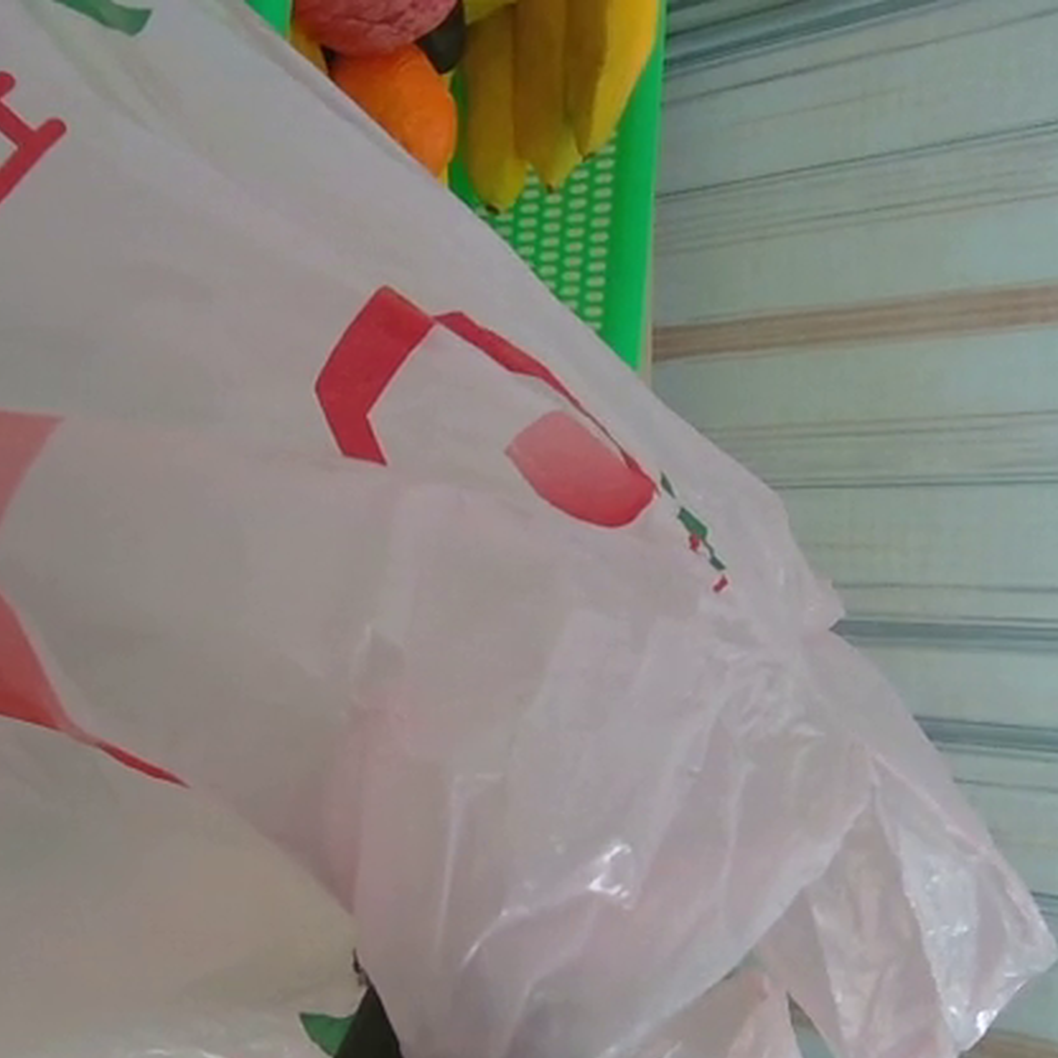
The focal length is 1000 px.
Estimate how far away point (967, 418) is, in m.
0.693
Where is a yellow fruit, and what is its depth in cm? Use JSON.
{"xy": [609, 87], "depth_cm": 42.2}
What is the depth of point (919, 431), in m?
0.709
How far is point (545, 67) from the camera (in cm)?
44.4
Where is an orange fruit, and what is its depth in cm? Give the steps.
Position in the image: (400, 90)
Edge pixels: (368, 56), (454, 143)
Size in pixels = √((454 - 368)² + (143 - 56)²) = 122 px
Actual size ≈ 4.7 cm
Distance from the camera = focal length · actual size / size in pixels = 1000 · 4.7 / 122 = 38.5 cm
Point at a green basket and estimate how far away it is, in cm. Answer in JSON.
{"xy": [581, 235], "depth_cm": 47.5}
